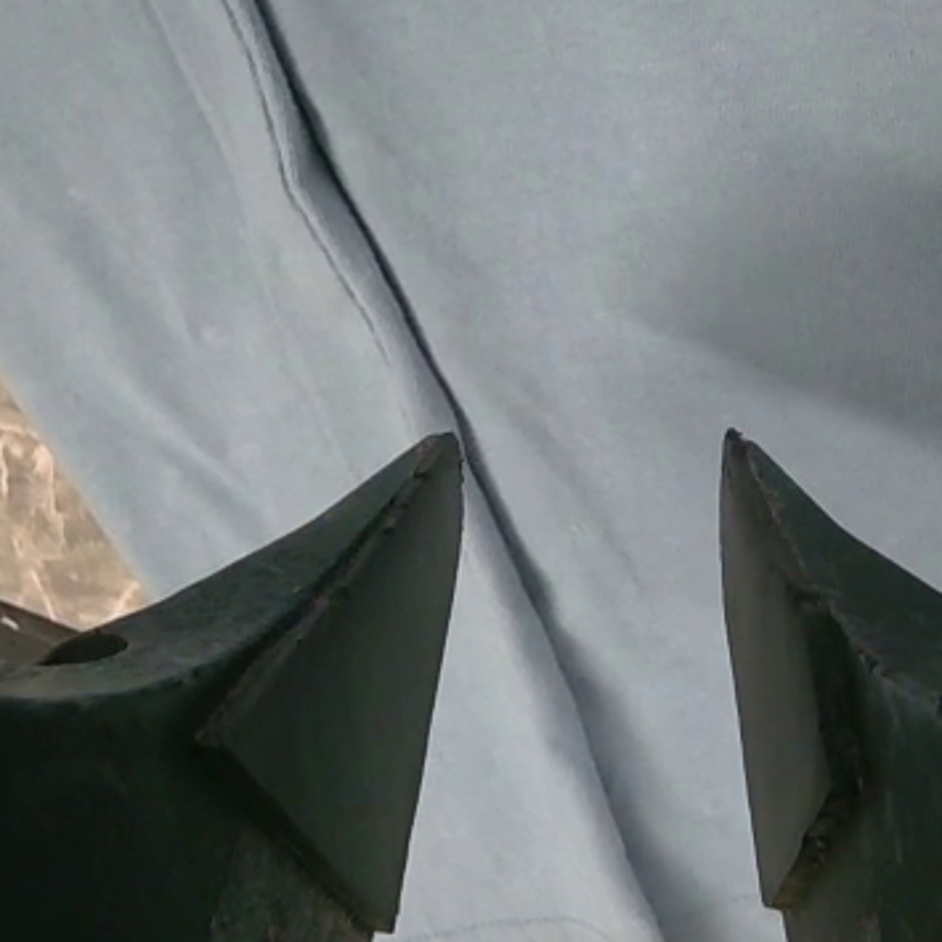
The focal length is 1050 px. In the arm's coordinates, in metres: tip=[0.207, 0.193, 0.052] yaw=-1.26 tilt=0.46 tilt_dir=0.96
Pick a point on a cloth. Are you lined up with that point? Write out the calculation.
Cloth: at (582, 86)
Where the gripper would land: (665, 323)
Error right in the picture ≈ -0.014 m
Error up in the picture ≈ 0.041 m
Picture right, in the arm's axes = (cos(yaw), sin(yaw)) = (cos(-1.26), sin(-1.26)) = (0.306, -0.952)
Picture up, in the arm's axes = (-sin(yaw), cos(yaw)) = (0.952, 0.306)
Move = error right · picture right + error up · picture up = -0.014 · (0.306, -0.952) + 0.041 · (0.952, 0.306) = (0.035, 0.026) m
New position = tip + move = (0.207, 0.193) + (0.035, 0.026) = (0.242, 0.219) m
Distance to move = √(0.035² + 0.026²) = 0.044 m
Lined up (within 0.02 m)? 0.044 ≥ 0.02, so no
